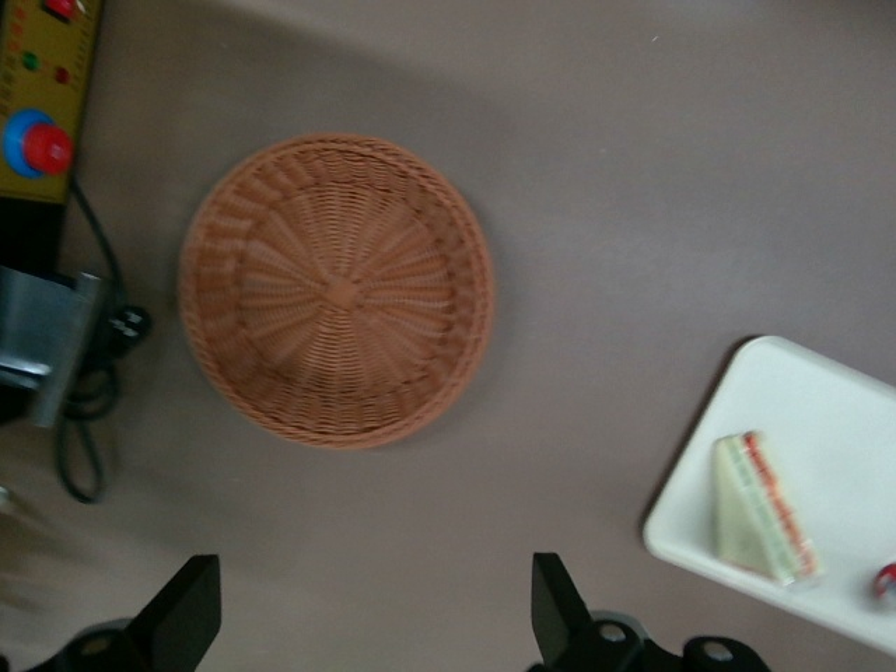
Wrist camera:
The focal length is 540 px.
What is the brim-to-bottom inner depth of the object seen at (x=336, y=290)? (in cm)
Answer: 3.7 cm.
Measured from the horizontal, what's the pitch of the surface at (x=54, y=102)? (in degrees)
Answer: 89°.
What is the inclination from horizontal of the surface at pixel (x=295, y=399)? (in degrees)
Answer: 43°.
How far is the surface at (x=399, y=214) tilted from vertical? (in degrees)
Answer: 88°.
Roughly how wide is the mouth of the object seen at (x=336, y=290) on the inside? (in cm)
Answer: 27.5 cm.
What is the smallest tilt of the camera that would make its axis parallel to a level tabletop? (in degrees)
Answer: 82°.
